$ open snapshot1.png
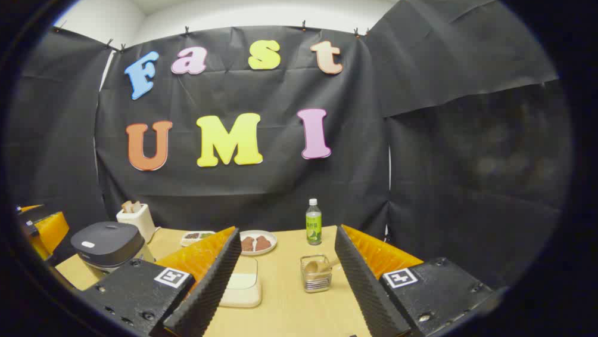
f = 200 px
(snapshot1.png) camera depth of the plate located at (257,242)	0.739 m
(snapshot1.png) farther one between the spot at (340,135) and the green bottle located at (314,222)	the spot at (340,135)
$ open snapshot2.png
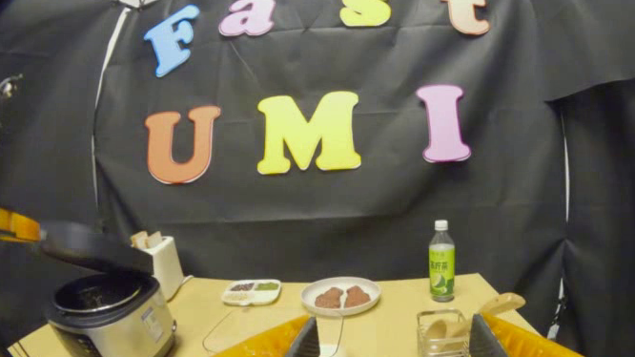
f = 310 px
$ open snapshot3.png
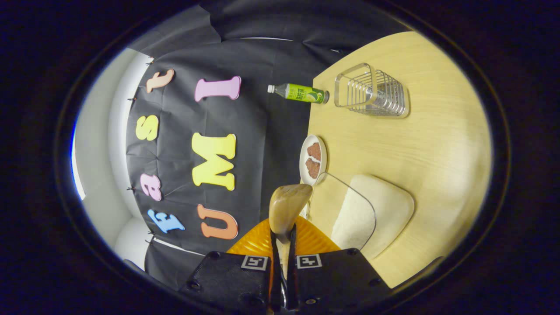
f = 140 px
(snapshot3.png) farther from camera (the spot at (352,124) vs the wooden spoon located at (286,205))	the spot at (352,124)
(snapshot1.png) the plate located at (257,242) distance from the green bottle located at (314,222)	0.260 m
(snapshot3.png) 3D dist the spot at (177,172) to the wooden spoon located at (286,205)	0.943 m
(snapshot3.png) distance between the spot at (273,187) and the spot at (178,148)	0.684 m
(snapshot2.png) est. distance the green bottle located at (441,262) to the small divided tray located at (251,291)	0.526 m
